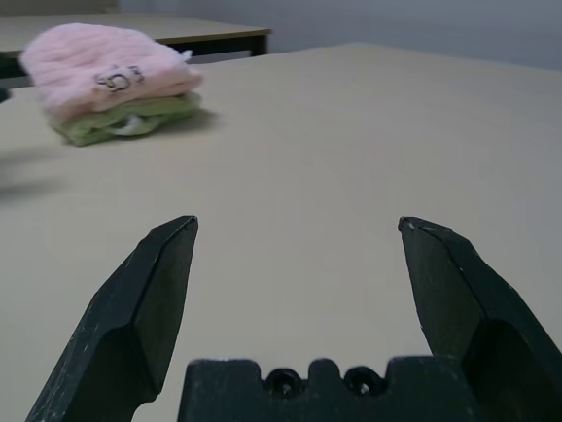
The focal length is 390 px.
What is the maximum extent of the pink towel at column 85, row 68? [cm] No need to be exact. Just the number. 15
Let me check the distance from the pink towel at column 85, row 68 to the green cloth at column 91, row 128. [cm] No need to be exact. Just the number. 6
